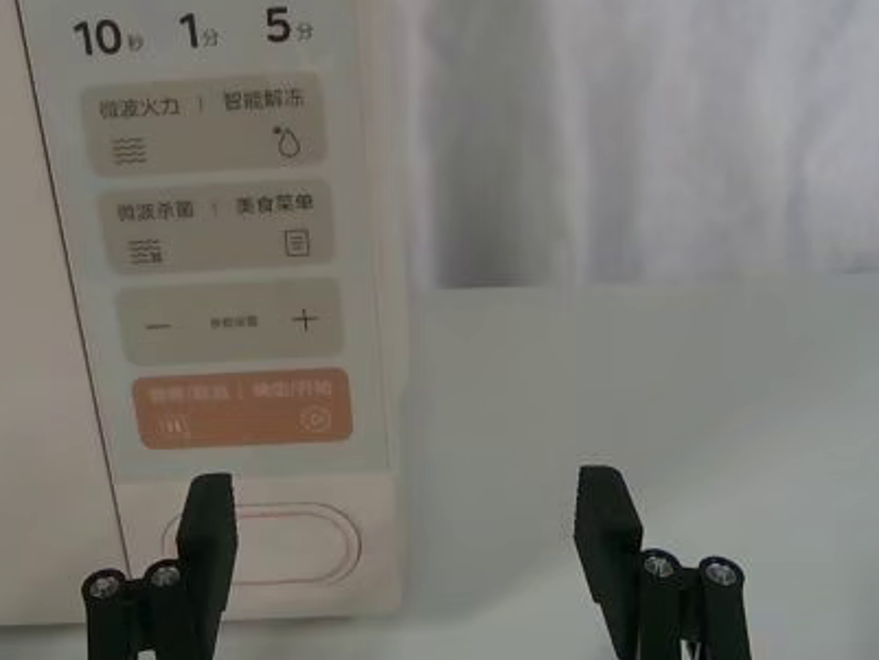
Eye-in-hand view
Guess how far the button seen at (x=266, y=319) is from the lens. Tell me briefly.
Maybe 22.7 cm.
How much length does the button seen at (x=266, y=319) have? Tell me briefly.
I'd say 5.9 cm.
